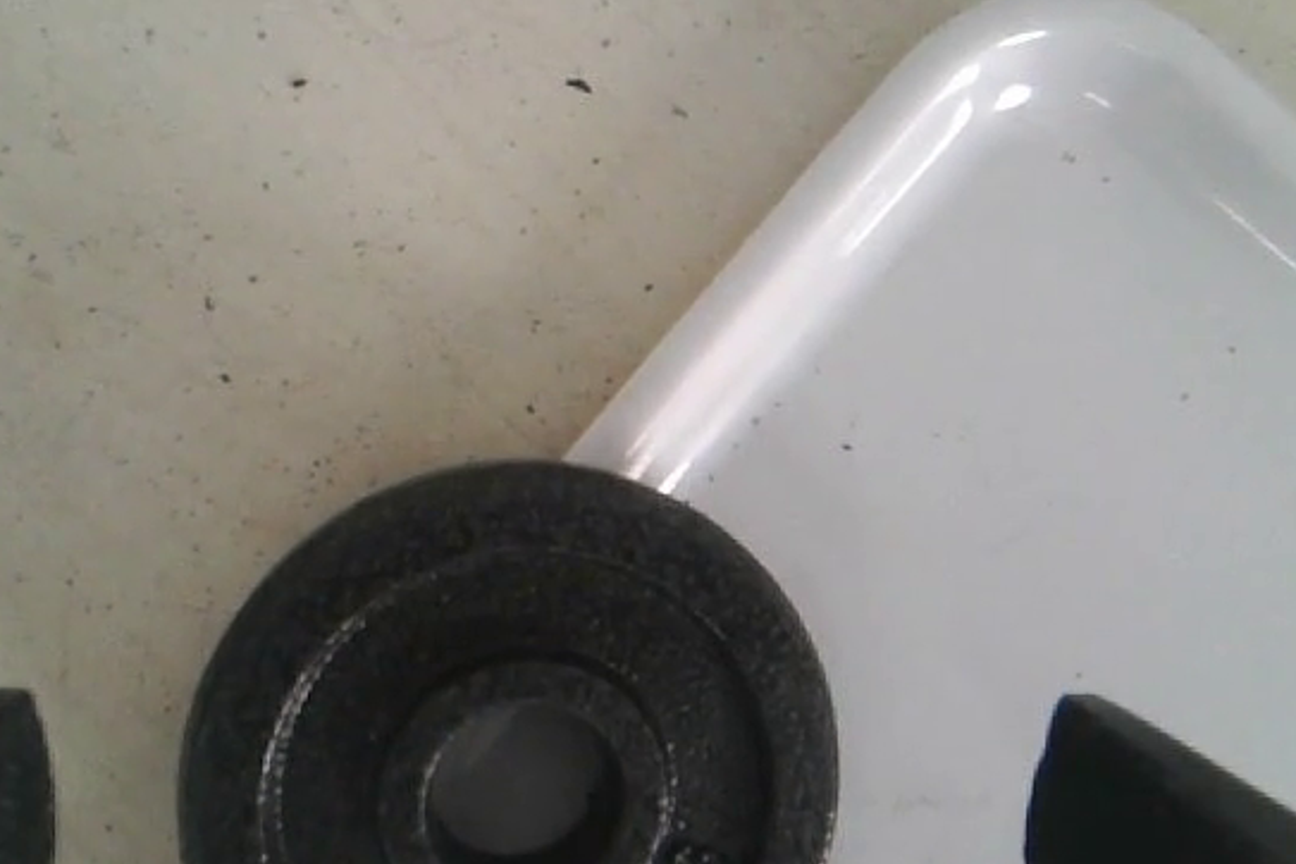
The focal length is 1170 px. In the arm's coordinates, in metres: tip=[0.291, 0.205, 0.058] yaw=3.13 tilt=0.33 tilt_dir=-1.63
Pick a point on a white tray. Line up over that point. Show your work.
White tray: pixel (1039, 414)
Spot straight below the gripper: (541, 689)
Error right in the picture ≈ 0.079 m
Error up in the picture ≈ 0.039 m
Picture right, in the arm's axes = (cos(yaw), sin(yaw)) = (cos(3.13), sin(3.13)) = (-1.000, 0.012)
Picture up, in the arm's axes = (-sin(yaw), cos(yaw)) = (-0.012, -1.000)
Move = error right × picture right + error up × picture up = 0.079 × (-1.000, 0.012) + 0.039 × (-0.012, -1.000) = (-0.079, -0.038) m
Goal = tip + move = (0.291, 0.205) + (-0.079, -0.038) = (0.212, 0.167) m
Distance to move = √((-0.079)² + (-0.038)²) = 0.088 m
Lined up to begin with (within 0.02 m)? 0.088 ≥ 0.02, so no
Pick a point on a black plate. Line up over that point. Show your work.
Black plate: pixel (516, 786)
Spot straight below the gripper: (541, 689)
Error right in the picture ≈ -0.003 m
Error up in the picture ≈ -0.018 m
Picture right, in the arm's axes = (cos(yaw), sin(yaw)) = (cos(3.13), sin(3.13)) = (-1.000, 0.012)
Picture up, in the arm's axes = (-sin(yaw), cos(yaw)) = (-0.012, -1.000)
Move = error right × picture right + error up × picture up = -0.003 × (-1.000, 0.012) + (-0.018) × (-0.012, -1.000) = (0.003, 0.018) m
Goal = tip + move = (0.291, 0.205) + (0.003, 0.018) = (0.294, 0.223) m
Distance to move = √(0.003² + 0.018²) = 0.018 m
Lined up to begin with (within 0.02 m)? 0.018 < 0.02, so yes
